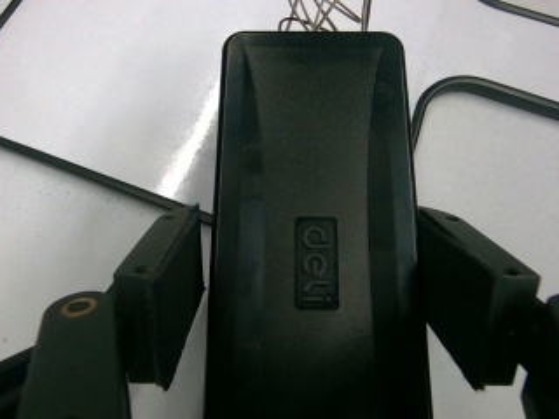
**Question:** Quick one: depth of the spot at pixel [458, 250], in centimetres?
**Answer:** Depth: 7.1 centimetres.

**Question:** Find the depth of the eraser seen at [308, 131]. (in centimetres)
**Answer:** Looks like 8.7 centimetres.

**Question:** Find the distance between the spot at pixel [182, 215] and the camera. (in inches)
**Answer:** Estimated at 3.4 inches.

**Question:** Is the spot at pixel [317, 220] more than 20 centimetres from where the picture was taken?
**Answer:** no

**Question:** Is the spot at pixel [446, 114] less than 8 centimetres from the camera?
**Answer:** no

